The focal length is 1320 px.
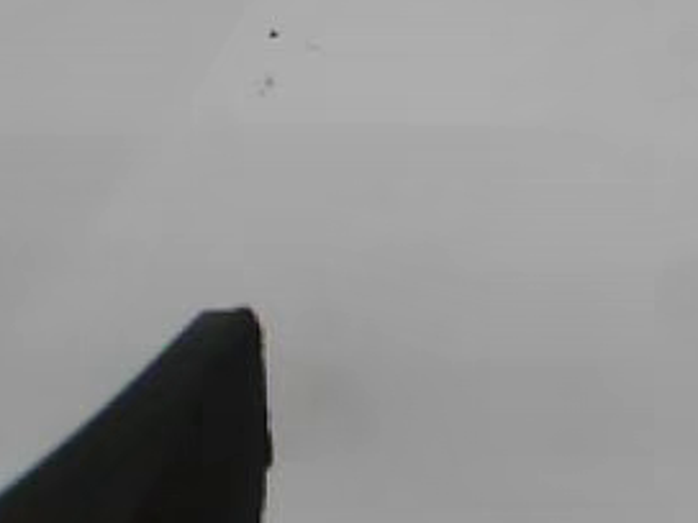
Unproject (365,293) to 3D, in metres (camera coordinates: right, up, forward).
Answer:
(0.005, -0.009, 0.381)

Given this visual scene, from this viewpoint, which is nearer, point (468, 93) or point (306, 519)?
point (306, 519)

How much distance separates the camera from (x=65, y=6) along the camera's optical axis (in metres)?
0.45

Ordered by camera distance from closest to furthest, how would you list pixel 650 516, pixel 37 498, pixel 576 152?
1. pixel 37 498
2. pixel 650 516
3. pixel 576 152

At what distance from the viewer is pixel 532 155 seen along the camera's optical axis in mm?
398

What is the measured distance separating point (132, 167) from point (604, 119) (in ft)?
0.47

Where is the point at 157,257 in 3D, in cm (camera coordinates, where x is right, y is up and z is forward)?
(-5.4, 0.2, 39.4)

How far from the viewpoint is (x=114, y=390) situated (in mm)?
375

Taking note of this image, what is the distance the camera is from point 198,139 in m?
0.41

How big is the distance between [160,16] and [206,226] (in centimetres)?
8.4

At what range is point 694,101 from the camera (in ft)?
1.32

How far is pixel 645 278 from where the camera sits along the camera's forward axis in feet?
1.23

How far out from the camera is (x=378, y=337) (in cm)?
37.4

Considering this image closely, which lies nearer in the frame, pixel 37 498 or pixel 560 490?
pixel 37 498

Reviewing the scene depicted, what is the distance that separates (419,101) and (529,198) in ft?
0.16

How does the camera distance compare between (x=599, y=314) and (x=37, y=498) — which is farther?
(x=599, y=314)

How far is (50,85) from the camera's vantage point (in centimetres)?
42.8

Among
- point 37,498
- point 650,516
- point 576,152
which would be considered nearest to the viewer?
point 37,498

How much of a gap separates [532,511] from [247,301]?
99 millimetres

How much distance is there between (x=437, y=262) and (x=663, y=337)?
6.8 cm

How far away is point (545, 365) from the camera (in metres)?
0.36

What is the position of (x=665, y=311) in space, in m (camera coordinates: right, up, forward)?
(0.089, -0.014, 0.369)

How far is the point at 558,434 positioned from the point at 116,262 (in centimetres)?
13.6
